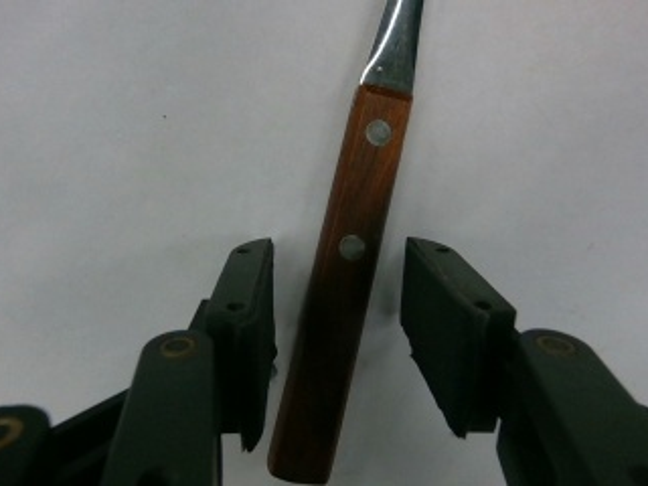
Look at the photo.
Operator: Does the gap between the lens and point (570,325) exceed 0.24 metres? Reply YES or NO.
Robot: NO
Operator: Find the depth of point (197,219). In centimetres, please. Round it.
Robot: 11 centimetres
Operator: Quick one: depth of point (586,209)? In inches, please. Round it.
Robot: 4 inches
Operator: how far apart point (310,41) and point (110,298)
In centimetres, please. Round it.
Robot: 8 centimetres
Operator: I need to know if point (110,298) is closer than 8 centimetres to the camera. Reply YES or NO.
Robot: NO
